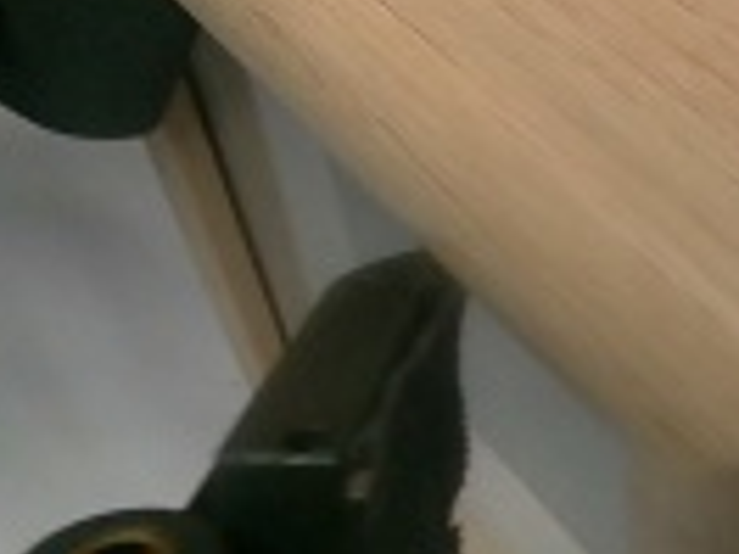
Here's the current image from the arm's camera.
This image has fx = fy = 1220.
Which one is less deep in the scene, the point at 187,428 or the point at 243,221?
The point at 243,221.

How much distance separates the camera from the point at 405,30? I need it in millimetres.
Approx. 87 mm.

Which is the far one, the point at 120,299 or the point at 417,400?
The point at 120,299.

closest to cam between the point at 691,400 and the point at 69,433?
The point at 691,400.

